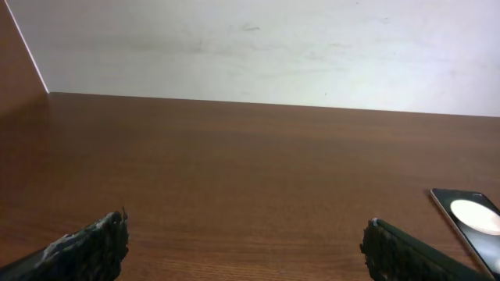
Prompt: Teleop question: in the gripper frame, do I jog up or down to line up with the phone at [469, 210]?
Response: It's down in the gripper's frame.

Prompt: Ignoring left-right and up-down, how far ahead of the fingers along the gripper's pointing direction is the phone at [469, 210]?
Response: Estimated 18.8 cm.

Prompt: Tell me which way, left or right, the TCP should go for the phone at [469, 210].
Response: Should be right.

